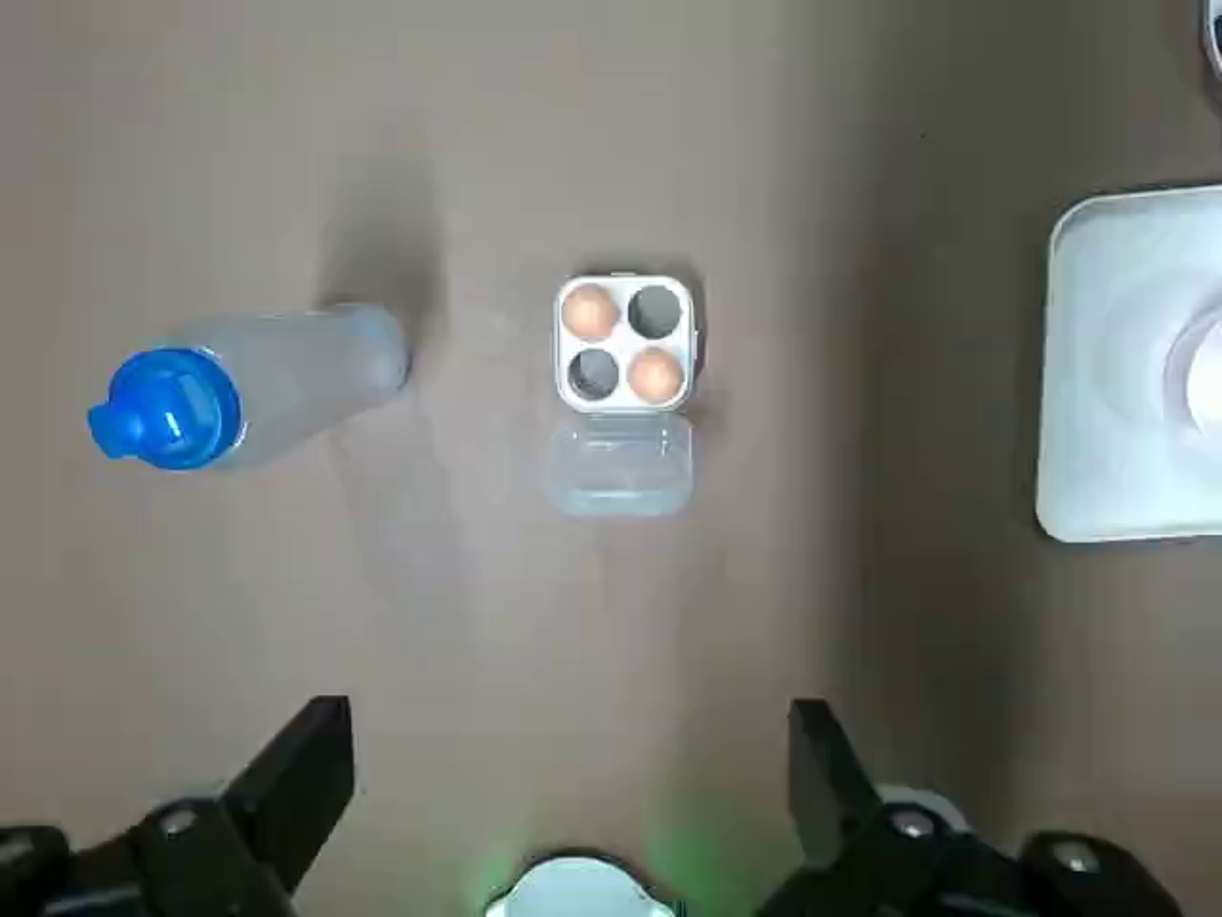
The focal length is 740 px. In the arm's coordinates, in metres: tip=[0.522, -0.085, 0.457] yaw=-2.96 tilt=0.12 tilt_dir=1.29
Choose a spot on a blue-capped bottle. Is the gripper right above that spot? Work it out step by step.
Blue-capped bottle: at (235, 390)
Spot straight below the gripper: (641, 407)
Gap right in the image ≈ -0.202 m
Gap up in the image ≈ 0.038 m
Image right, in the arm's axes = (cos(yaw), sin(yaw)) = (cos(-2.96), sin(-2.96)) = (-0.984, -0.181)
Image up, in the arm's axes = (-sin(yaw), cos(yaw)) = (0.181, -0.984)
Move = gap right * image right + gap up * image up = -0.202 * (-0.984, -0.181) + 0.038 * (0.181, -0.984) = (0.206, -0.001) m
New position = tip + move = (0.522, -0.085) + (0.206, -0.001) = (0.728, -0.086) m
Length of the move = sqrt(0.206^2 + (-0.001)^2) = 0.206 m
Lined up (within 0.02 m)? 0.206 >= 0.02, so no
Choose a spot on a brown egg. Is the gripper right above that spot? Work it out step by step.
Brown egg: at (655, 373)
Spot straight below the gripper: (641, 407)
Gap right in the image ≈ 0.011 m
Gap up in the image ≈ 0.028 m
Image right, in the arm's axes = (cos(yaw), sin(yaw)) = (cos(-2.96), sin(-2.96)) = (-0.984, -0.181)
Image up, in the arm's axes = (-sin(yaw), cos(yaw)) = (0.181, -0.984)
Move = gap right * image right + gap up * image up = 0.011 * (-0.984, -0.181) + 0.028 * (0.181, -0.984) = (-0.006, -0.030) m
New position = tip + move = (0.522, -0.085) + (-0.006, -0.030) = (0.516, -0.115) m
Length of the move = sqrt((-0.006)^2 + (-0.030)^2) = 0.031 m
Lined up (within 0.02 m)? 0.031 >= 0.02, so no
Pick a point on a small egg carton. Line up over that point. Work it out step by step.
Small egg carton: at (655, 306)
Spot straight below the gripper: (641, 407)
Gap right in the image ≈ 0.010 m
Gap up in the image ≈ 0.076 m
Image right, in the arm's axes = (cos(yaw), sin(yaw)) = (cos(-2.96), sin(-2.96)) = (-0.984, -0.181)
Image up, in the arm's axes = (-sin(yaw), cos(yaw)) = (0.181, -0.984)
Move = gap right * image right + gap up * image up = 0.010 * (-0.984, -0.181) + 0.076 * (0.181, -0.984) = (0.004, -0.077) m
New position = tip + move = (0.522, -0.085) + (0.004, -0.077) = (0.526, -0.162) m
Length of the move = sqrt(0.004^2 + (-0.077)^2) = 0.077 m
Lined up before the move (within 0.02 m)? 0.077 >= 0.02, so no
